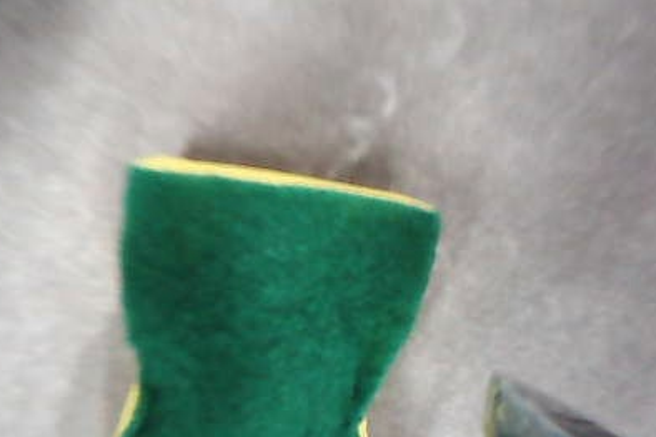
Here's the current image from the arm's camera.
How far should the end effector advance along its axis to be level with the sponge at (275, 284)? [inches] Roughly is fine.

~1 inch

Do we move right or left to line up with the sponge?

right

